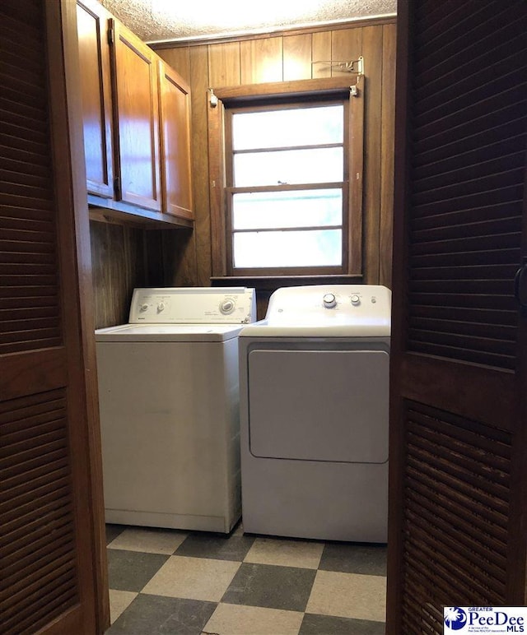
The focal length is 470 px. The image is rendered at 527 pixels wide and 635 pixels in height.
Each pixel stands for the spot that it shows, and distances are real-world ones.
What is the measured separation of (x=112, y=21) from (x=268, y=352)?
4.81 feet

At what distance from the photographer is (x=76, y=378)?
1.27m

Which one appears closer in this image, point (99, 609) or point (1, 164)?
point (1, 164)

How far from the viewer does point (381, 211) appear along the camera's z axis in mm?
2426

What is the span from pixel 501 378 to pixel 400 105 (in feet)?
2.17

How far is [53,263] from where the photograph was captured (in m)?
1.20

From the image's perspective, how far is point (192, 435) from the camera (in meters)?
1.97

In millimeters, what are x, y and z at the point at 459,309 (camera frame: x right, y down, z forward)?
(421, -17, 1012)

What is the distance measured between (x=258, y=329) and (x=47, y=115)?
1049 millimetres

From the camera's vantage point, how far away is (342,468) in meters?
1.87

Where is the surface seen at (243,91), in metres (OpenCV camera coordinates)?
(-0.11, -1.20, 2.48)

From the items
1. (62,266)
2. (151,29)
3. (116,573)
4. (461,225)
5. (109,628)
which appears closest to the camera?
(461,225)

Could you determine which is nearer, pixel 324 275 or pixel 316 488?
pixel 316 488

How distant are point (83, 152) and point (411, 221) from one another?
888 millimetres

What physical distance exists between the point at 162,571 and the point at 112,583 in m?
0.18

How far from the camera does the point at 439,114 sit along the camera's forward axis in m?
1.03

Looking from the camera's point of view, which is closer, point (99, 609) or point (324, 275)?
point (99, 609)

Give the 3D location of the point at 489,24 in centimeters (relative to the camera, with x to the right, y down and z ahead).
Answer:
(44, -57, 92)

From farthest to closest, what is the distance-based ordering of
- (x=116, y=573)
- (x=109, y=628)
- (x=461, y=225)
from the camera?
(x=116, y=573) > (x=109, y=628) > (x=461, y=225)

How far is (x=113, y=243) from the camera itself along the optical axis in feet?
7.97

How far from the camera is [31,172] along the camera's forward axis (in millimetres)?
1147

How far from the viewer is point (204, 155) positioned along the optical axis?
8.54 ft

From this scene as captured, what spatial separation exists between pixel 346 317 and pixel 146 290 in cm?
107
